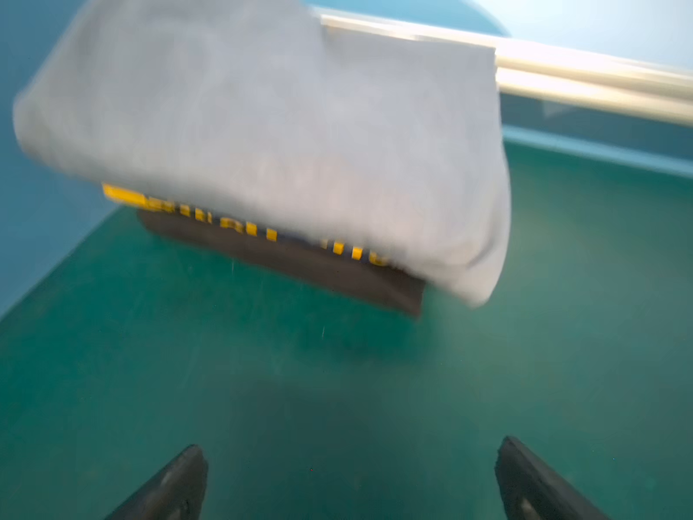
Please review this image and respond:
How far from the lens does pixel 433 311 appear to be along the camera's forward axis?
0.200 metres

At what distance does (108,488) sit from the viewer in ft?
0.430

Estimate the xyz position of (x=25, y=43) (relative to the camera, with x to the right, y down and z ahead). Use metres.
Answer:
(-0.222, -0.140, 0.210)

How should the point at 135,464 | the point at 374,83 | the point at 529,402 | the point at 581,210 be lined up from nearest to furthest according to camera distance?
the point at 135,464 → the point at 529,402 → the point at 374,83 → the point at 581,210

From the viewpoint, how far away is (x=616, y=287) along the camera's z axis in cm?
22.5

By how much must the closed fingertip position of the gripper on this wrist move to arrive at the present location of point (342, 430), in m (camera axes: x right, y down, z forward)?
(-0.003, 0.031, 0.060)

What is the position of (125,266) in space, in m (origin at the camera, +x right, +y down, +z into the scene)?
(-0.154, 0.004, 0.205)

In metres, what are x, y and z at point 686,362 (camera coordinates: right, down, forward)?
(0.230, 0.064, 0.190)

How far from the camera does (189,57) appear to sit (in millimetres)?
159

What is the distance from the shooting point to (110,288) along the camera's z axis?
0.194m

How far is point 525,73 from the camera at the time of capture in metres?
0.275

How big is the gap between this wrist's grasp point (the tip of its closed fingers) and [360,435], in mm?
68

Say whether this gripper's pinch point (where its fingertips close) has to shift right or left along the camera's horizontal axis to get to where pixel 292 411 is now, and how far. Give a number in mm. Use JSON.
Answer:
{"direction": "left", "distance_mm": 30}

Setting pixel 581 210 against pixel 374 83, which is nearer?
pixel 374 83

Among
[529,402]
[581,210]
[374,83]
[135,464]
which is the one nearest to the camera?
[135,464]

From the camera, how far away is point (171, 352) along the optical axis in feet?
0.560

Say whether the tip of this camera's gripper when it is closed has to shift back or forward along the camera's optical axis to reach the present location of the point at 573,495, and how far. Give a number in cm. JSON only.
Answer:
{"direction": "back", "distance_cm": 2.7}

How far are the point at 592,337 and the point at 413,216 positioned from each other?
0.161 m

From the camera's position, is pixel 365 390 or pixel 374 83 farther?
pixel 374 83

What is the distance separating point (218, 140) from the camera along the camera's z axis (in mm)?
148

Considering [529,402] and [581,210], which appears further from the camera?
[581,210]

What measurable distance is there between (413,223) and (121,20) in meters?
0.180

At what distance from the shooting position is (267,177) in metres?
0.145

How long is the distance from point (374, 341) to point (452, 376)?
2.01 inches

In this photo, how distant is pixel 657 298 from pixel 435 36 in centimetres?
28.3

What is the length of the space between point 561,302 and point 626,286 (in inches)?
2.51

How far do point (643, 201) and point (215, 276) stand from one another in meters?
0.411
